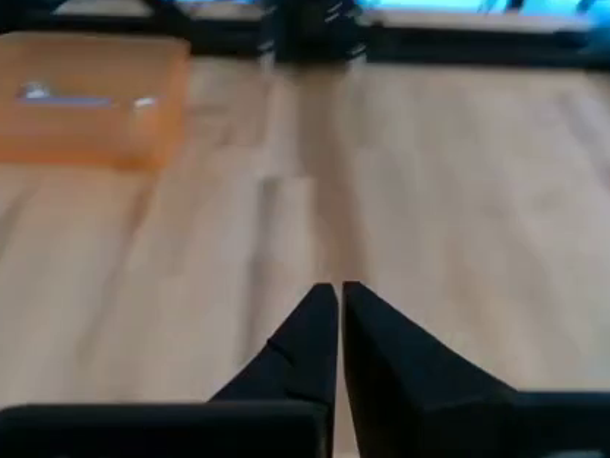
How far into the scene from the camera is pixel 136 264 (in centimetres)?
34.4

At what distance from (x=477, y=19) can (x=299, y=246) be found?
1.577ft

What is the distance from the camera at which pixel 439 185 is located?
0.422 metres

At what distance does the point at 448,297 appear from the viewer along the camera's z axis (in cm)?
33.7

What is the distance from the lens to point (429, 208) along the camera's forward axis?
40.0cm

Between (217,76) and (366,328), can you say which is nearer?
(366,328)

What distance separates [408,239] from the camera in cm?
37.5

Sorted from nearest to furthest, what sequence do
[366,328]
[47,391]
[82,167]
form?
[366,328], [47,391], [82,167]

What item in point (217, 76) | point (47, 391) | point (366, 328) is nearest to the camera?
point (366, 328)

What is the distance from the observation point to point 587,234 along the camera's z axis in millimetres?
386

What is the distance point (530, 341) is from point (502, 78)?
0.366 meters

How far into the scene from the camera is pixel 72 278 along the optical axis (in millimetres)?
331

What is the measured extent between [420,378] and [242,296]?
0.273 m

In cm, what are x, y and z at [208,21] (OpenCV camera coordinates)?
(-12.1, -25.9, 58.2)

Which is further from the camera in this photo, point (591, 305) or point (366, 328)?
point (591, 305)

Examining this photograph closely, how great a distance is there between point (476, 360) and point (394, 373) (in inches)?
10.40

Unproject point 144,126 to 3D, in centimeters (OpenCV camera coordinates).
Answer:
(-13.1, -8.3, 38.1)

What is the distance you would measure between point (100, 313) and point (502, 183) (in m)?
0.347

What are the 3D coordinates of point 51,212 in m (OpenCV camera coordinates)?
(-0.204, -0.013, 0.375)

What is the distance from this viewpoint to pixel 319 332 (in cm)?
7.7

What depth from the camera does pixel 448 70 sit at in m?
0.572

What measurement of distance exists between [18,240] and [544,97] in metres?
0.544

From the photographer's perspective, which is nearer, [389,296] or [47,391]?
[47,391]
